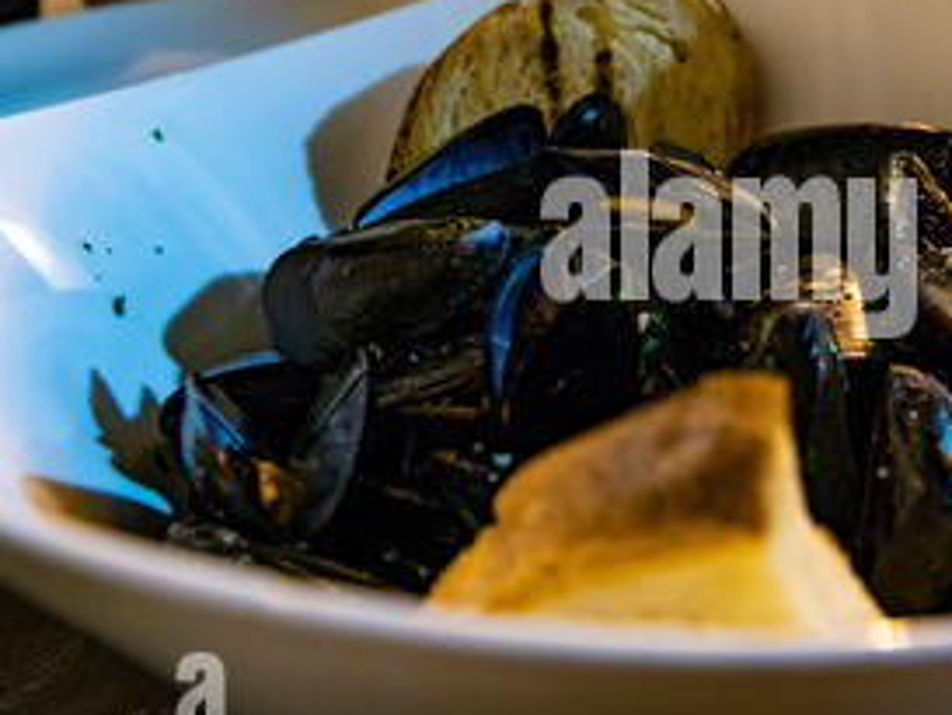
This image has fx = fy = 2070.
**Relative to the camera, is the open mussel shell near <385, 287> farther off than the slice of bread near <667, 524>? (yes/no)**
yes

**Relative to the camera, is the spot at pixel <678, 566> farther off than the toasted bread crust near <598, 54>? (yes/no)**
no

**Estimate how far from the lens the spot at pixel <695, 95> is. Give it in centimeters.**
47.8cm

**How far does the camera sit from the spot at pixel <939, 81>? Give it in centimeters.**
48.3cm

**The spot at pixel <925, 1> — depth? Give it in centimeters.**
48.0cm

